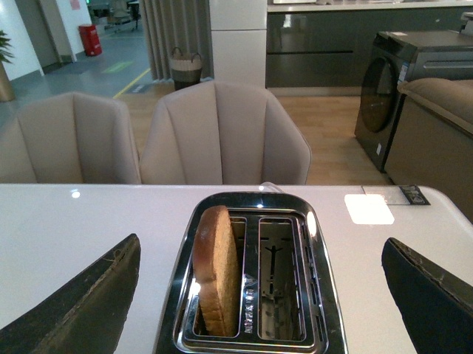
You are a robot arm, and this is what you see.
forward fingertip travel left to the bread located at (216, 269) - 9.8 cm
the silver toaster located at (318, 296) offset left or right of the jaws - 6.2 cm right
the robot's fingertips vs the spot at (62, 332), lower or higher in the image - Higher
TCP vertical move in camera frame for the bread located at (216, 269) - Down
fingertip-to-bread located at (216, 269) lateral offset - 2.5 cm left
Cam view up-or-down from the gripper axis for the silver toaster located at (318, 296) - Down
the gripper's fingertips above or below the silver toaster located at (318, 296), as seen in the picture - Above
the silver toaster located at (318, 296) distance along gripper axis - 9.2 cm
